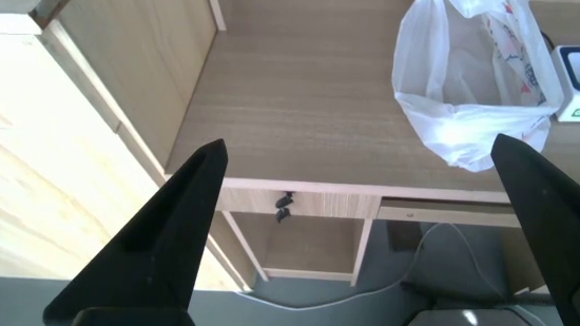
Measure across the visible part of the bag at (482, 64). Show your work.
True size ≈ 21.7 cm
Opposite edges: (394, 94), (545, 44)
Size in pixels = √((545 − 394)² + (94 − 44)²) = 159 px
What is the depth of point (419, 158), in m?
0.509
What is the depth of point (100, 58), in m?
0.347
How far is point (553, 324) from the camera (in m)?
1.035
